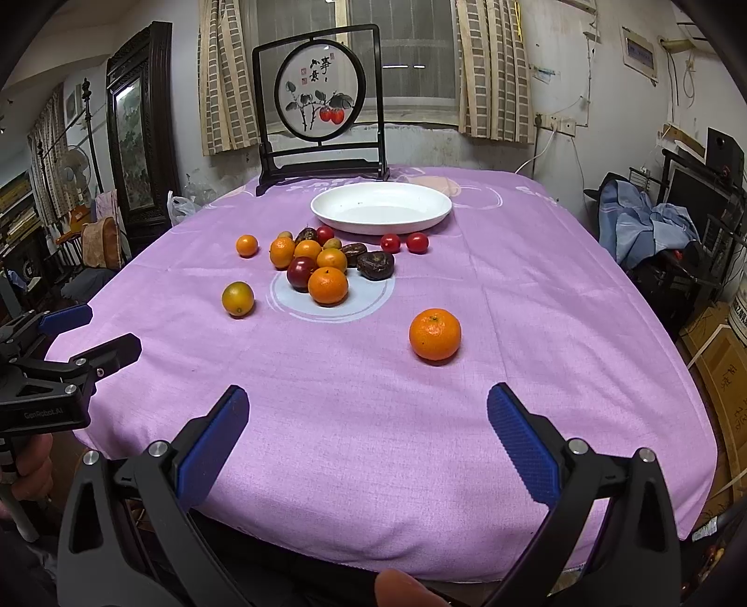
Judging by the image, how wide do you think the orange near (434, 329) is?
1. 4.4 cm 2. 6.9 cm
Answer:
1
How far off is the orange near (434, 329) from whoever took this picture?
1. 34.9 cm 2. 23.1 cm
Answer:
2
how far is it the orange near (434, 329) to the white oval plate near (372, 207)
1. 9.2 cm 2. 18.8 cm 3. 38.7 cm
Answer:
3
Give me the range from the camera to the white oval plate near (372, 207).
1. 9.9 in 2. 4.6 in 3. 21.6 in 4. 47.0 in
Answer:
3
